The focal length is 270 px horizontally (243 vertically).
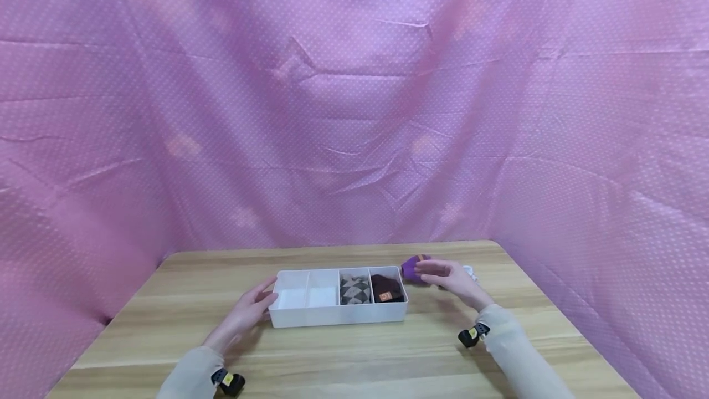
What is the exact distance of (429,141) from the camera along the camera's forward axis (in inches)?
27.38

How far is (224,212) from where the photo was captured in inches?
29.54

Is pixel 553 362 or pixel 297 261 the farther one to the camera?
pixel 297 261

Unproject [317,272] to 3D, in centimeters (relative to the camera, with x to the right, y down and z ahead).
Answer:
(-9.9, 19.2, 63.2)

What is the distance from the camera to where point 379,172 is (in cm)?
71.9

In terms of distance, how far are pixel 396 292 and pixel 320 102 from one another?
0.502 metres

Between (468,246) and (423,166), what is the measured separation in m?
0.342

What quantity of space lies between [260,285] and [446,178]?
56.2cm

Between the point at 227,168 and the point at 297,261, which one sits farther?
the point at 297,261

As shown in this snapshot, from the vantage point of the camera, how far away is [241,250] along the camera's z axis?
0.797 meters

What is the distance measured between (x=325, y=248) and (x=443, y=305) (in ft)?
1.218

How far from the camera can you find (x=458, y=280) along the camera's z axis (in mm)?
538

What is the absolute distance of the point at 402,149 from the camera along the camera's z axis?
27.60 inches

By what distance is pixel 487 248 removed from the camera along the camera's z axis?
82.7cm

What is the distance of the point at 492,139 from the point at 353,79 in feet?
1.315

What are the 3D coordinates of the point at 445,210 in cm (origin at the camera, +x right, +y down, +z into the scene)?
(26.1, 3.7, 81.0)

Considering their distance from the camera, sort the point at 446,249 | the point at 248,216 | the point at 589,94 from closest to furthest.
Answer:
1. the point at 589,94
2. the point at 248,216
3. the point at 446,249

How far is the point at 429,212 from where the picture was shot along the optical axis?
0.809m

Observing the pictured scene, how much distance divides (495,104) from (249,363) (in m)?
0.826

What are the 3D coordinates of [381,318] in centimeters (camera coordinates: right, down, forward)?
(4.9, 28.3, 57.2)

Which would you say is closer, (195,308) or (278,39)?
(278,39)

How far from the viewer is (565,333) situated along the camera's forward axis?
22.06 inches

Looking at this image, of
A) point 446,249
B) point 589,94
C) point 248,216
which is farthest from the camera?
point 446,249
